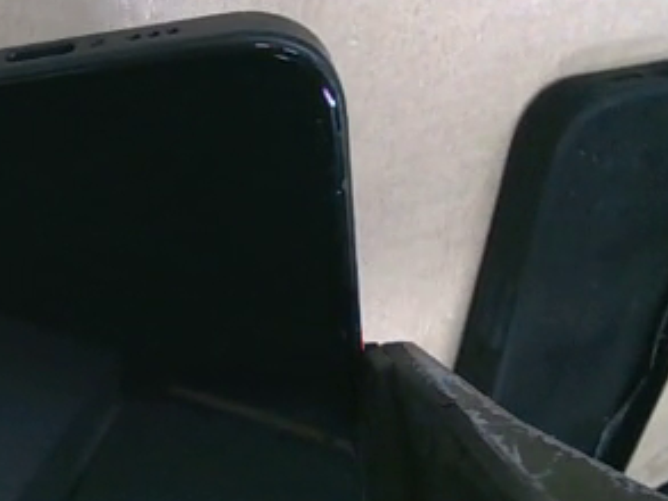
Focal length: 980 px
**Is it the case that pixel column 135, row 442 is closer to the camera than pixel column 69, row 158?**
No.

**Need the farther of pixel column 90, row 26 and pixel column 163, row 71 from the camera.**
Pixel column 90, row 26.

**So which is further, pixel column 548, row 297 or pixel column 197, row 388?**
Pixel column 548, row 297.

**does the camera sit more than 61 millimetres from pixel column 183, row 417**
Yes.

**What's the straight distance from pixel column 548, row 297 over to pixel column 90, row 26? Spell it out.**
One hundred forty-three millimetres.

